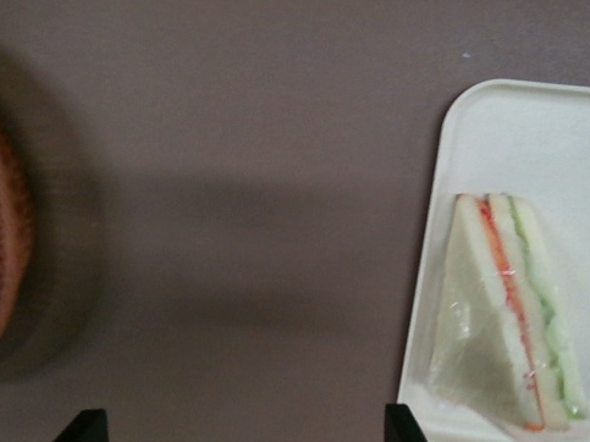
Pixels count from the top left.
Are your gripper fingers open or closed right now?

open, spread apart

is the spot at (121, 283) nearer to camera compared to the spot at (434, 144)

no

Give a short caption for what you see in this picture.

Sandwich on a white tray

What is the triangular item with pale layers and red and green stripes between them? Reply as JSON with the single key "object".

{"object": "sandwich"}

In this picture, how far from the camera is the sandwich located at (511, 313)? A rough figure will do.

Measured from the camera, the sandwich located at (511, 313) is 29 cm away.

